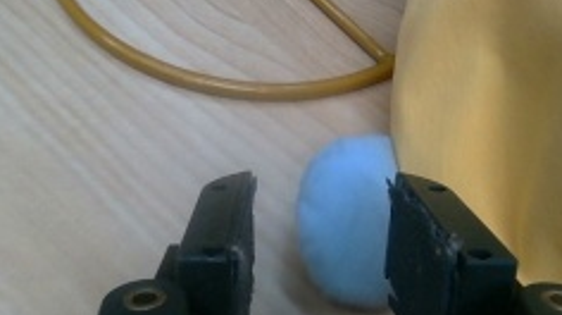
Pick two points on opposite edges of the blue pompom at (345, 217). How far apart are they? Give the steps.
True span ≈ 4.0 cm
Endpoints: (340, 302), (350, 140)
Span in the image = sqrt((350 - 340)^2 + (302 - 140)^2) = 162 px
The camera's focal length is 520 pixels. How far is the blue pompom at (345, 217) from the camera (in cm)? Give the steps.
Depth = focal length * true span / span in the image = 520 * 4.0 / 162 = 12.8 cm
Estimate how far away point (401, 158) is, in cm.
13.4
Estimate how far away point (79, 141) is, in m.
0.150
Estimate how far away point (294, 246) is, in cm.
14.2
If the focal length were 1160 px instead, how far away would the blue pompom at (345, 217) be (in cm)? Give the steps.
Depth = focal length * true span / span in the image = 1160 * 4.0 / 162 = 28.6 cm
